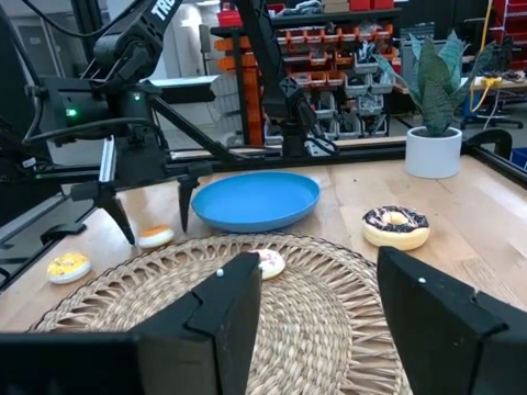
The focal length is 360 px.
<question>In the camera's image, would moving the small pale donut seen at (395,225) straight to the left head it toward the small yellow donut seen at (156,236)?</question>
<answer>yes</answer>
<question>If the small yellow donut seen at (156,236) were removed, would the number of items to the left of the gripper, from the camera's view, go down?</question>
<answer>yes</answer>
